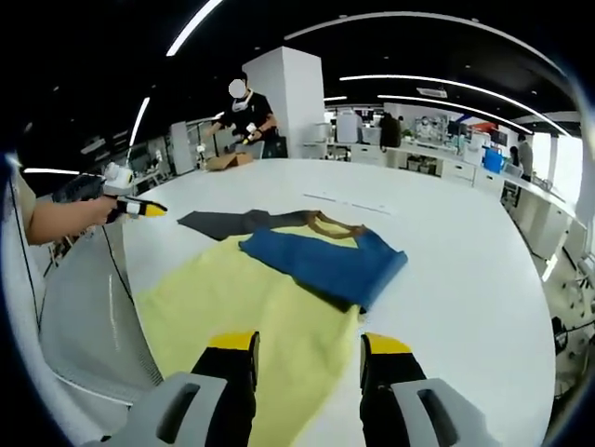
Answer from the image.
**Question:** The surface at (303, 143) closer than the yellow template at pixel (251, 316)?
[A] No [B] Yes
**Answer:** [A]

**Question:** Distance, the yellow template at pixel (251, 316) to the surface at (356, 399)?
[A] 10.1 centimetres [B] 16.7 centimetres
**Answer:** [B]

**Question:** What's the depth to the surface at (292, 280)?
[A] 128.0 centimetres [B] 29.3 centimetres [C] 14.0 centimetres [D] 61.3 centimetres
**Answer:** [B]

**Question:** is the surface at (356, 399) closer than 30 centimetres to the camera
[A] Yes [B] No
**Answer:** [A]

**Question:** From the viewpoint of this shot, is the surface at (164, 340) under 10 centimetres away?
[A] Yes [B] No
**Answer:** [B]

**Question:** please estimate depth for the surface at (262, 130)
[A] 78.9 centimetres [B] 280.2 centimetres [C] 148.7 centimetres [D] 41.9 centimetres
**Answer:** [C]

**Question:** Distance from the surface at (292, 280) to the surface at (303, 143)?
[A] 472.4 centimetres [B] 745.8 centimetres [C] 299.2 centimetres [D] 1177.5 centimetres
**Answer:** [C]

